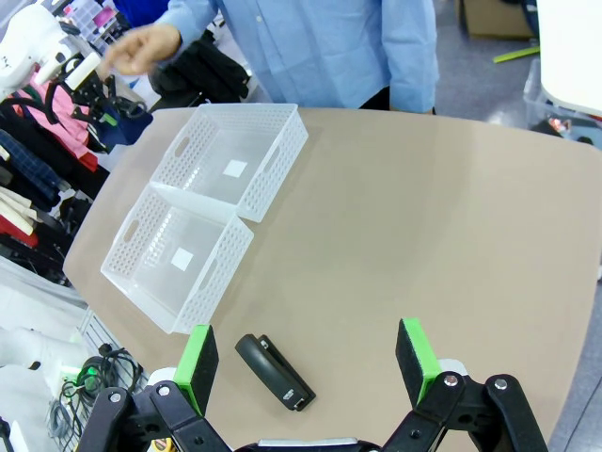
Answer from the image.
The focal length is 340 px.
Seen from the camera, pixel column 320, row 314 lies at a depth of 455 mm.
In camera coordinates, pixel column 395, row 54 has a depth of 492 mm.
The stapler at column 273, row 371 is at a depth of 400 mm.
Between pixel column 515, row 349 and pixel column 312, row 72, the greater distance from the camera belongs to pixel column 312, row 72.
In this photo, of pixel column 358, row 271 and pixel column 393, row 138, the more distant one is pixel column 393, row 138.
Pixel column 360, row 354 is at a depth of 406 mm.
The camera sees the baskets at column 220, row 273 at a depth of 522 mm.
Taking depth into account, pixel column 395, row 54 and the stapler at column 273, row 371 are 509 mm apart.
